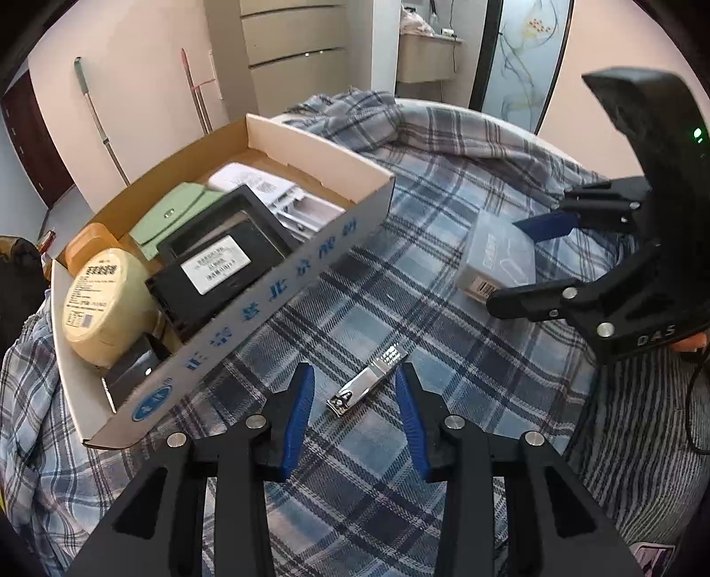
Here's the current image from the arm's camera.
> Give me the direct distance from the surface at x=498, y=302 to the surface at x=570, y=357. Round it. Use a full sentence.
In the real scene, the surface at x=498, y=302 and the surface at x=570, y=357 are separated by 7 cm, point to point.
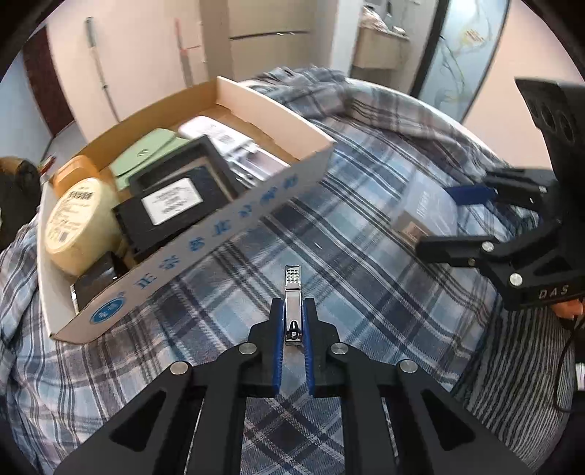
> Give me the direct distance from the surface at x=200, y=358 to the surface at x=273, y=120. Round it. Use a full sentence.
In the real scene, the surface at x=200, y=358 and the surface at x=273, y=120 are separated by 20 cm, point to point.
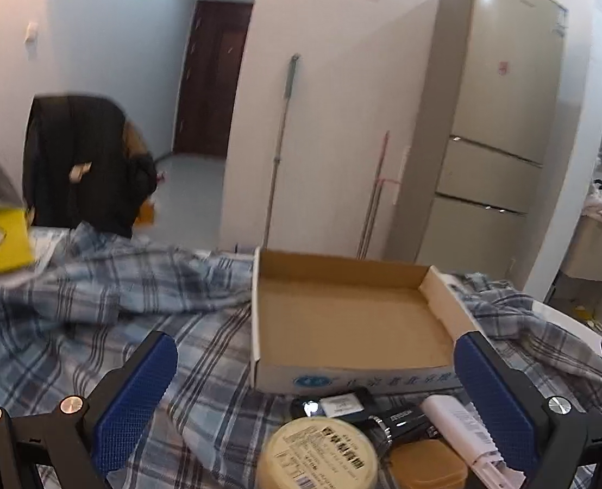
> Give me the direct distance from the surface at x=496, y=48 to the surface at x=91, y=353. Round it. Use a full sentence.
In the real scene, the surface at x=496, y=48 and the surface at x=91, y=353 are separated by 153 cm, point to point.
